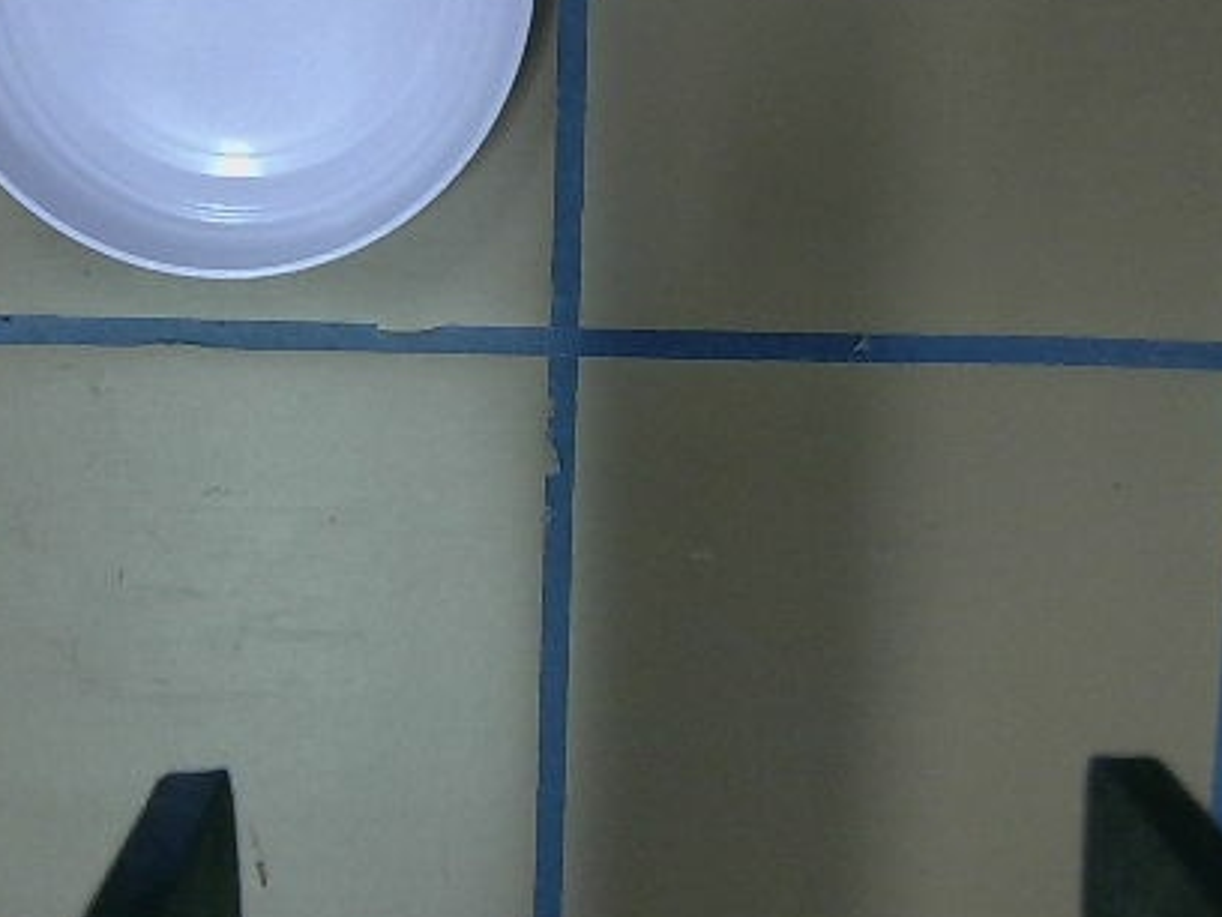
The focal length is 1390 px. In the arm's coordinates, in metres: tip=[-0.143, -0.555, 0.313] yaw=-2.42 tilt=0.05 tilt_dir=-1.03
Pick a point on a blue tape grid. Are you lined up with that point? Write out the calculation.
Blue tape grid: pixel (567, 343)
Spot straight below the gripper: (579, 404)
Error right in the image ≈ -0.004 m
Error up in the image ≈ 0.022 m
Image right, in the arm's axes = (cos(yaw), sin(yaw)) = (cos(-2.42), sin(-2.42)) = (-0.751, -0.661)
Image up, in the arm's axes = (-sin(yaw), cos(yaw)) = (0.661, -0.751)
Move = error right × image right + error up × image up = -0.004 × (-0.751, -0.661) + 0.022 × (0.661, -0.751) = (0.018, -0.014) m
Goal = tip + move = (-0.143, -0.555) + (0.018, -0.014) = (-0.125, -0.569) m
Length of the move = √(0.018² + (-0.014)²) = 0.023 m
Lined up (within 0.02 m)? 0.023 ≥ 0.02, so no
